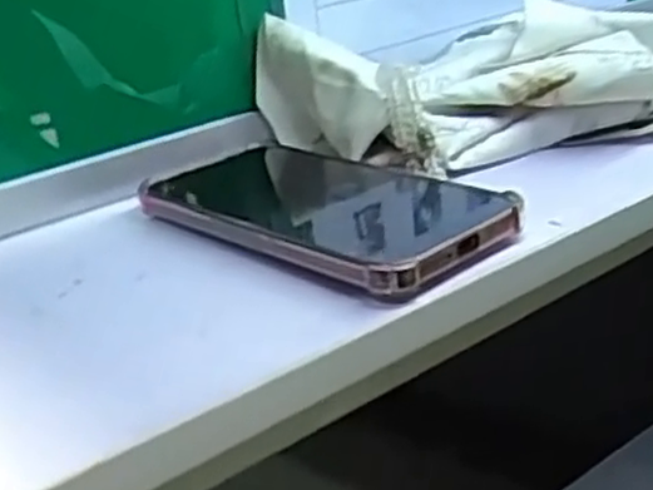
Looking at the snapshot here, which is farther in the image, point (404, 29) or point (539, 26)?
point (404, 29)

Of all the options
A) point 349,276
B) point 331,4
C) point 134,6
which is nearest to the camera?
point 349,276

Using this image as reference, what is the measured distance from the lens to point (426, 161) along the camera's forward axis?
0.432 m

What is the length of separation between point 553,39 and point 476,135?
0.072 metres

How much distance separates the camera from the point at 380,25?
548 mm

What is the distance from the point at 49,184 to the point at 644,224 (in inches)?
10.57

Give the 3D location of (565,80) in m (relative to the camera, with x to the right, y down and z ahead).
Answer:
(0.113, -0.077, 0.443)

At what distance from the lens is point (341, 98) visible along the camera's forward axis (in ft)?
1.520

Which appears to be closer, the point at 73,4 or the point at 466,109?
the point at 466,109

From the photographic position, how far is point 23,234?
425 mm

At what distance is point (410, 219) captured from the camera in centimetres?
58.8

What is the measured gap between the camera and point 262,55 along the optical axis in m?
0.489

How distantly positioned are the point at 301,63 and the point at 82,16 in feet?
1.005

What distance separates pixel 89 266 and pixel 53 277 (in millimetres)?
15

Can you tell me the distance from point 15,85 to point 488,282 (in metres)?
0.586

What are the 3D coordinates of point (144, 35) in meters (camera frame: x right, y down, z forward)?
(-0.139, -0.160, 0.727)

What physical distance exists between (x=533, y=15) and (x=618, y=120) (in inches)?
2.67

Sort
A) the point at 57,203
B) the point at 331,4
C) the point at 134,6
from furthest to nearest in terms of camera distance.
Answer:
the point at 134,6 → the point at 331,4 → the point at 57,203

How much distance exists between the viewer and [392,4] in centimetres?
55.2

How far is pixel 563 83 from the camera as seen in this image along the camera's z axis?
44.3 cm

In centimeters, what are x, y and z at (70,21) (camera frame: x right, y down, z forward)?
(-19.3, -16.9, 72.3)

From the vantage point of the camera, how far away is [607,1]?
70.5 cm
